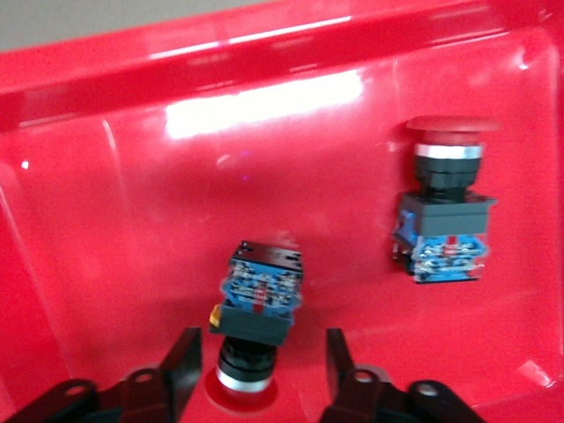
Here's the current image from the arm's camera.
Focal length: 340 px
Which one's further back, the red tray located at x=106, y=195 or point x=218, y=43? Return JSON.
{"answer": "red tray located at x=106, y=195"}

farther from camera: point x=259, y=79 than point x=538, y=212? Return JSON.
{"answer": false}

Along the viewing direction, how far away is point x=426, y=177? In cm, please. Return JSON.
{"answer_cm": 16.0}

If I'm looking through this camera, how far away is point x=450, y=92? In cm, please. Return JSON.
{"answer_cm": 17.4}

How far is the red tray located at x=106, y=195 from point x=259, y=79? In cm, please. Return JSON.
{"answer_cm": 9.4}

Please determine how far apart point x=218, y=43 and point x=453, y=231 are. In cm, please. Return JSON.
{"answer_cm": 12.9}

